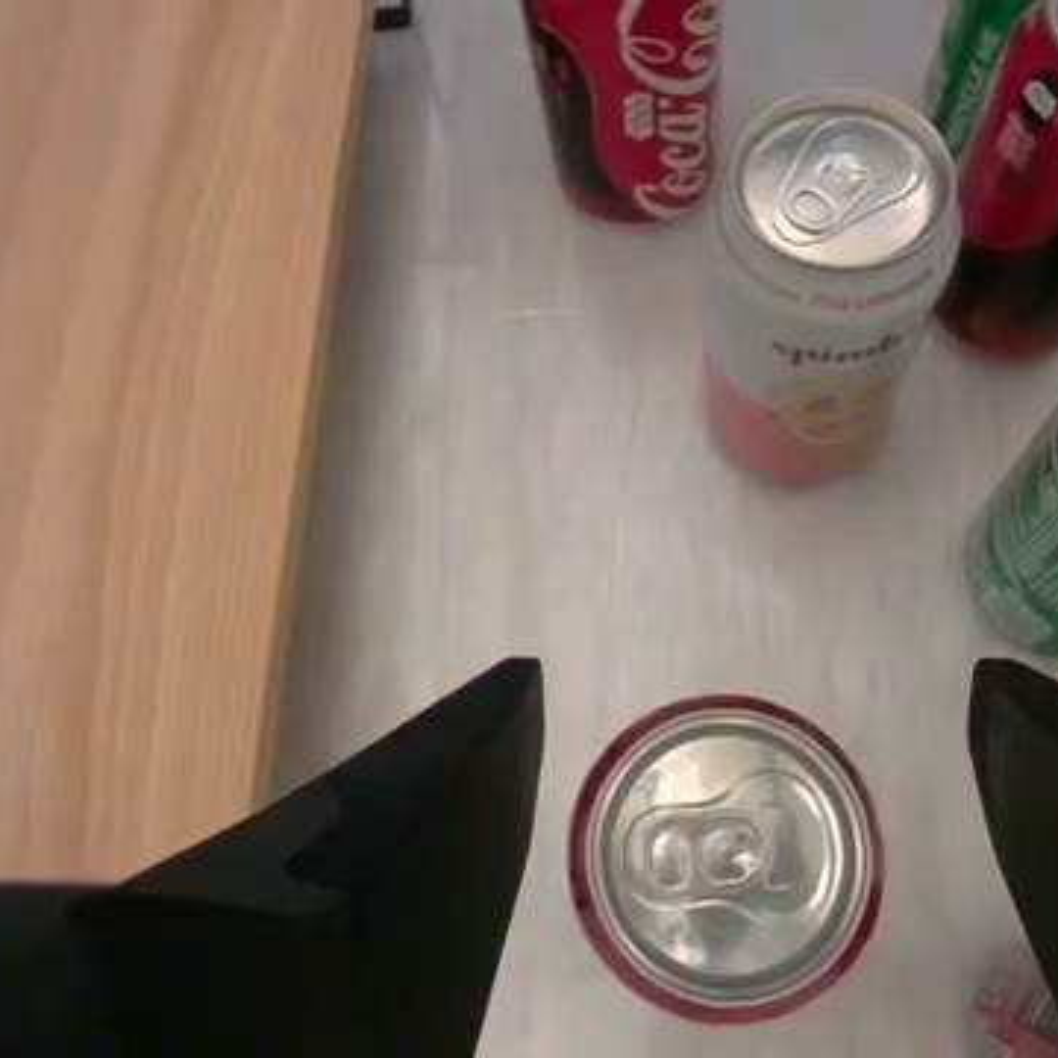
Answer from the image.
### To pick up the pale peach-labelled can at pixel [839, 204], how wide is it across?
5.9 cm, roughly.

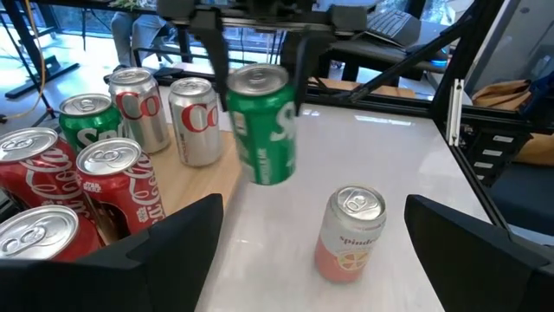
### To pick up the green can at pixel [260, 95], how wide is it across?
5.7 cm, roughly.

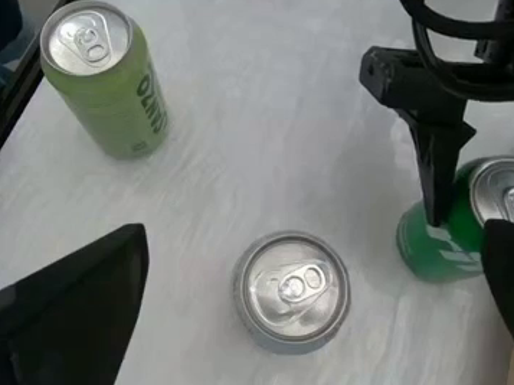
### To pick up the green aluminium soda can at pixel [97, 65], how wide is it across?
6.4 cm, roughly.

